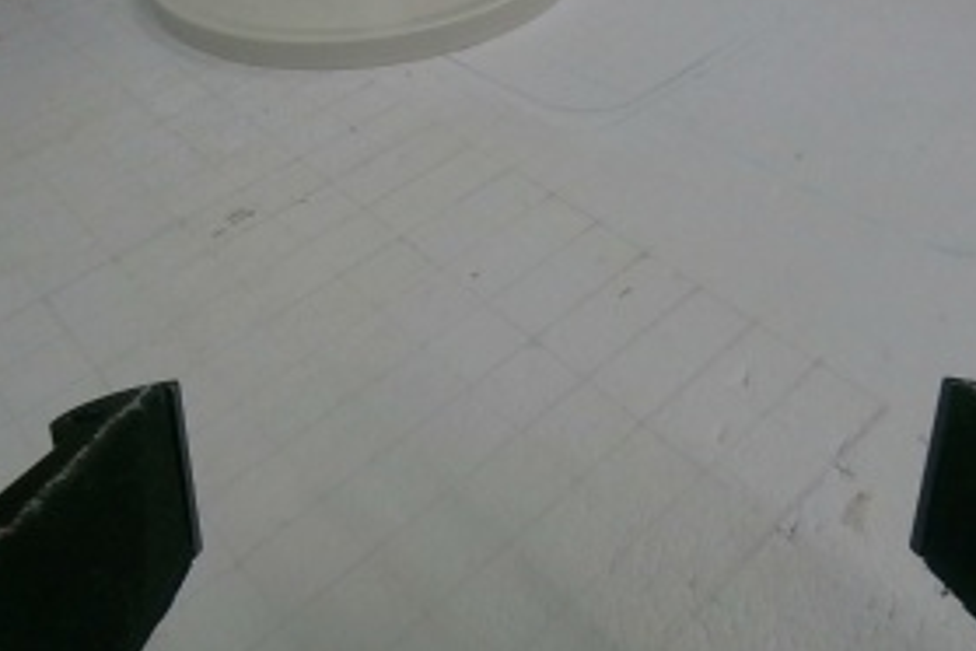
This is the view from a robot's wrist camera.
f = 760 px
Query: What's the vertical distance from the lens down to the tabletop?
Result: 6.3 inches
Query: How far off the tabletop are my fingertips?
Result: 2.6 inches
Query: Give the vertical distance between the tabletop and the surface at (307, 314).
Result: 0.0 inches
